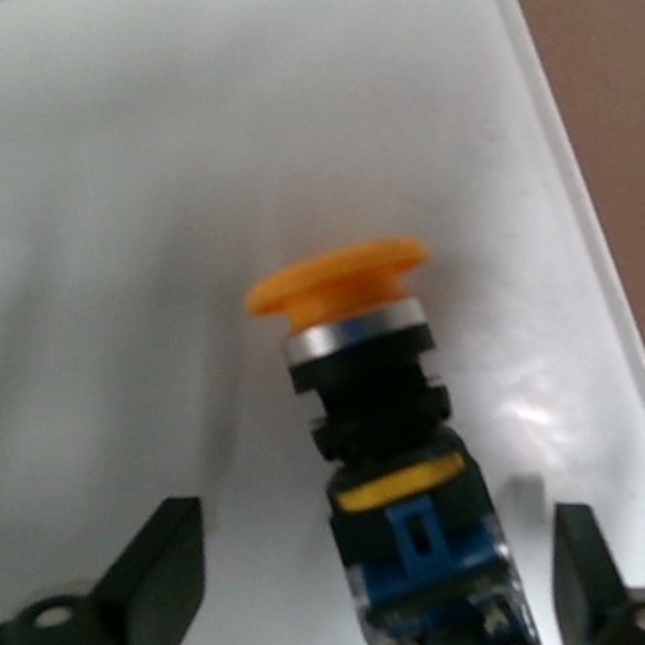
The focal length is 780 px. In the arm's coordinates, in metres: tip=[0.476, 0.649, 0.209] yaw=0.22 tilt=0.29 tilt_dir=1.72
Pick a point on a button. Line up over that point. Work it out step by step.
Button: at (381, 451)
Going straight down, the gripper lands at: (384, 535)
Error right in the picture ≈ 0.000 m
Error up in the picture ≈ 0.019 m
Picture right, in the arm's axes = (cos(yaw), sin(yaw)) = (cos(0.22), sin(0.22)) = (0.976, 0.218)
Picture up, in the arm's axes = (-sin(yaw), cos(yaw)) = (-0.218, 0.976)
Move = error right × picture right + error up × picture up = 0.000 × (0.976, 0.218) + 0.019 × (-0.218, 0.976) = (-0.004, 0.019) m
Target = tip + move = (0.476, 0.649) + (-0.004, 0.019) = (0.472, 0.668) m
Distance to move = √((-0.004)² + 0.019²) = 0.019 m
Lined up already (within 0.02 m)? 0.019 < 0.02, so yes
